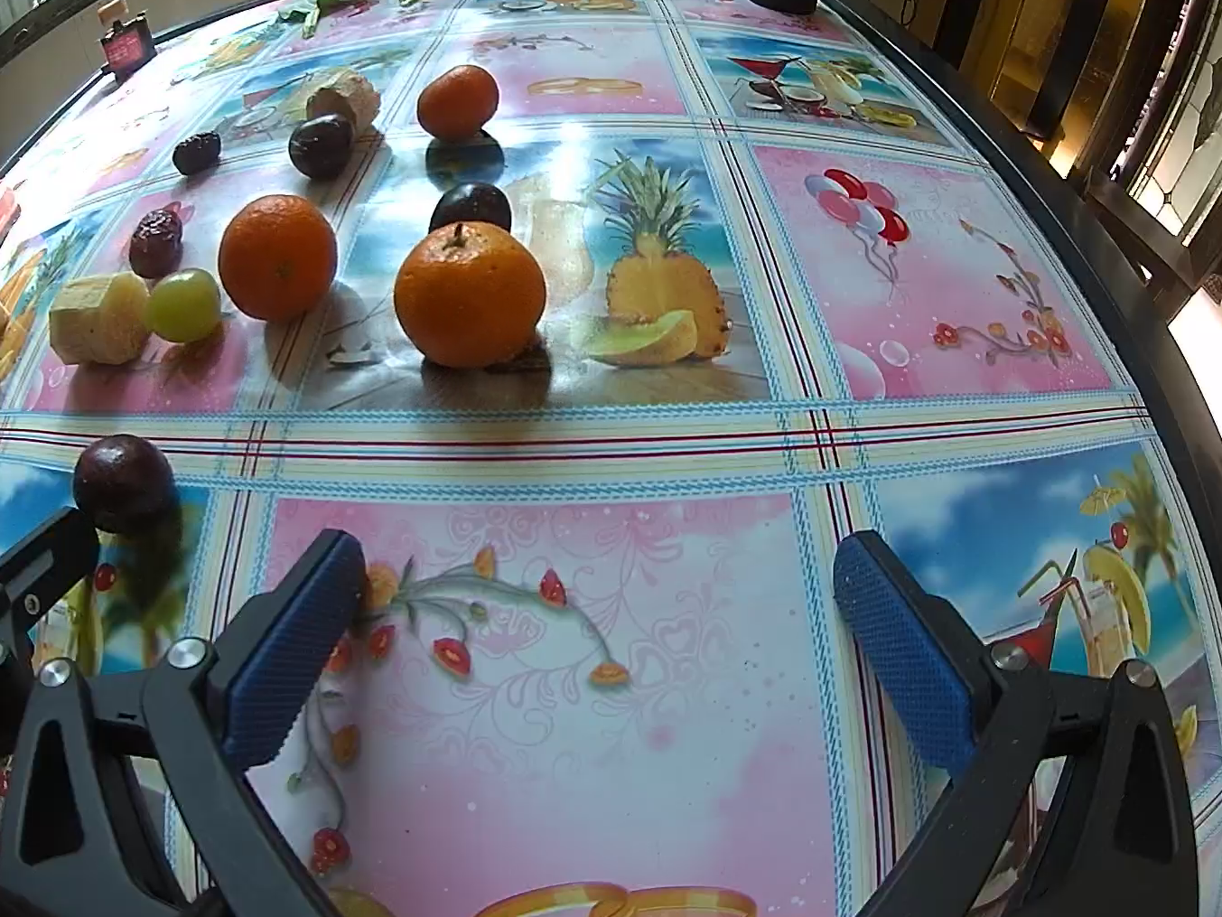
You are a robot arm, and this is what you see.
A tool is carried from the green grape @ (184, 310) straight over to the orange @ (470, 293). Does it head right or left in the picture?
right

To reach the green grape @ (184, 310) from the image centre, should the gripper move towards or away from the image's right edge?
away from

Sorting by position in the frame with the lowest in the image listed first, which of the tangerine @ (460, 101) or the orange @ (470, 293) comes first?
the orange

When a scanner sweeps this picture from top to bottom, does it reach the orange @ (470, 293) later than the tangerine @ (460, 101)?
yes

